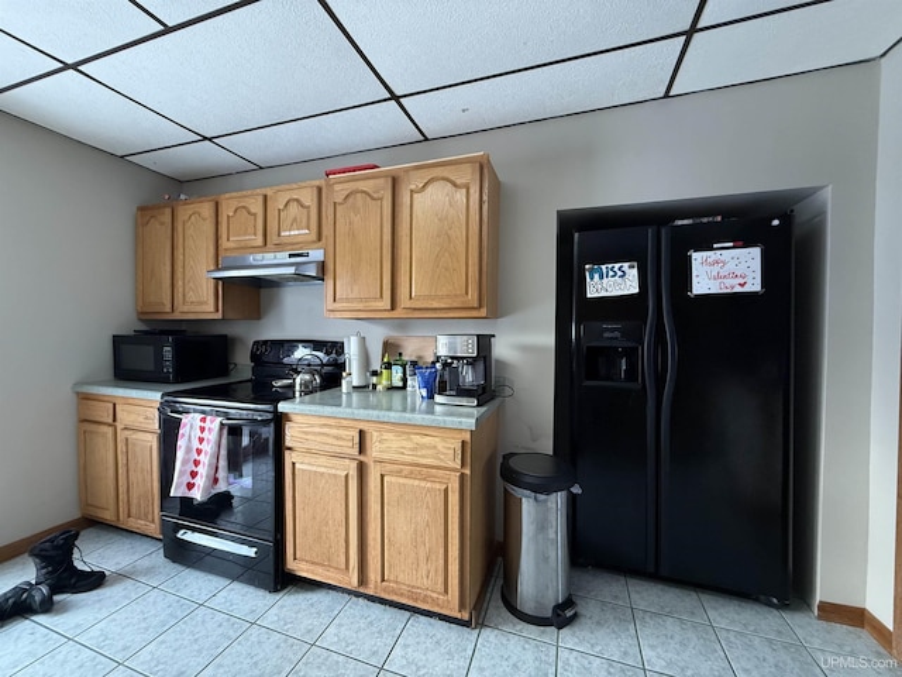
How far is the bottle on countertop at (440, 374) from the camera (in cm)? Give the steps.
Edges: (442, 360), (439, 394)
Real span: about 17.3 cm
Apparent span = sqrt((442 - 439)^2 + (394 - 360)^2) = 34 px
Focal length: about 360 px
Depth = focal length * real span / apparent span = 360 * 17.3 / 34 = 183.2 cm
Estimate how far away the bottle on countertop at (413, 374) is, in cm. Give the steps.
Edges: (412, 360), (412, 391)
Real span: about 18.9 cm
Apparent span = 391 - 360 = 31 px
Depth = focal length * real span / apparent span = 360 * 18.9 / 31 = 219.5 cm
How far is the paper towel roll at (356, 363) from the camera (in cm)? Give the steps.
Edges: (357, 332), (361, 388)
Real span: about 33.9 cm
Apparent span = sqrt((361 - 357)^2 + (388 - 332)^2) = 56 px
Depth = focal length * real span / apparent span = 360 * 33.9 / 56 = 217.9 cm
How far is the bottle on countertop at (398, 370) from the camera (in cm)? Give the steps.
Edges: (399, 352), (398, 388)
Real span: about 22.1 cm
Apparent span = sqrt((399 - 398)^2 + (388 - 352)^2) = 36 px
Depth = focal length * real span / apparent span = 360 * 22.1 / 36 = 221.0 cm
